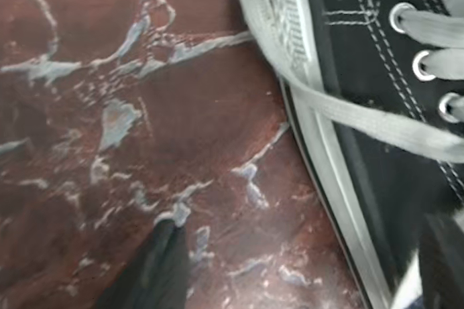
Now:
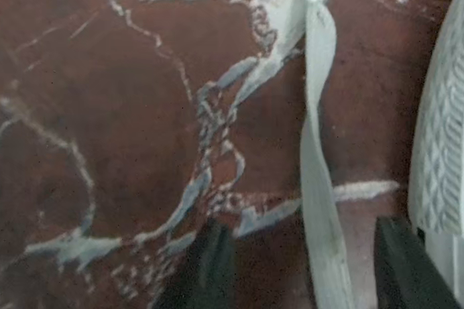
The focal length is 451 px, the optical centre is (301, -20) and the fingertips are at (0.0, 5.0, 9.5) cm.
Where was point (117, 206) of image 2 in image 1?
[76, 39]
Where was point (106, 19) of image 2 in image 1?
out of view
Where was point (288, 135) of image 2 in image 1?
out of view
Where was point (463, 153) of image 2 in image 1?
[298, 6]
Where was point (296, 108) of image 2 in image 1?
out of view
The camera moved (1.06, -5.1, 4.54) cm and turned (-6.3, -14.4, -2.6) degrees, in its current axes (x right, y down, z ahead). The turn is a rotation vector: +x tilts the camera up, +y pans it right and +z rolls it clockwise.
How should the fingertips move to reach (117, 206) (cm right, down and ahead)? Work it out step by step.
Same point in image 1: (76, 39)
Lens distortion: small
Corrected for the turn = (76, 39) rotated by (6.3, 14.4, 2.6) degrees = (204, -21)
Parallax in y = -21 - 206 = -227 px
Pixels from centre = -21 - (-20) = -1 px
Depth = (focal length * move down - pixels from centre * move ahead) / parallax = (451 * (-5.1) - (-1) * 4.54) / (-227) = (-2300.1 - (-4.54)) / (-227) = -2295.56 / (-227) = 10.1 cm
Right of the camera: about -4.1 cm
Down from the camera: about 4.7 cm
From the fingertips = (right, down, depth) - fingertips = (-4.1, 4.7, 10.1) - (0.0, 5.0, 9.5) = (-4.1, -0.3, 0.6) cm
Between the fingers? maybe
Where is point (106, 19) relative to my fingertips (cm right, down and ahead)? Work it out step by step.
Same point in image 1: out of view, so can't triangulate
Depth by eye: about 11.3 cm
Right of the camera = (x - centre x) * depth / focal length = (106 - 301) * 11.3 / 451 = -4.9 cm
Down from the camera = (y - centre y) * depth / focal length = (19 - (-20)) * 11.3 / 451 = 1.0 cm
From the fingertips = (right, down, depth) - fingertips = (-4.9, 1.0, 11.3) - (0.0, 5.0, 9.5) = (-4.9, -4.0, 1.8) cm
Between the fingers? no
